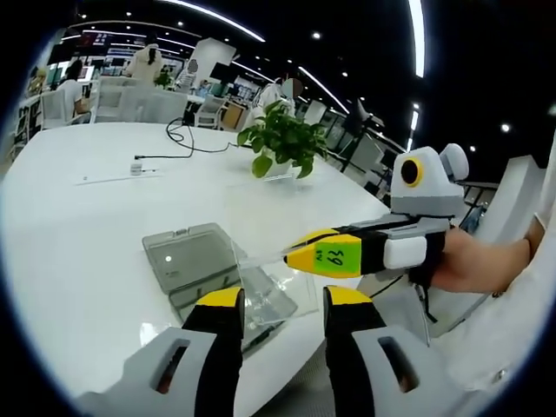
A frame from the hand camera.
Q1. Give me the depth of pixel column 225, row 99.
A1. approx. 105.5 inches

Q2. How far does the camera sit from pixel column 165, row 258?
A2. approx. 9.6 inches

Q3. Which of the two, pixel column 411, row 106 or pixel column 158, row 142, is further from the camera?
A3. pixel column 411, row 106

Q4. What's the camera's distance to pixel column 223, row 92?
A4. approx. 119.0 inches

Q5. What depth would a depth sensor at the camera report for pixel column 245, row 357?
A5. approx. 7.6 inches

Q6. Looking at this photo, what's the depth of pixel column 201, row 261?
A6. approx. 10.9 inches

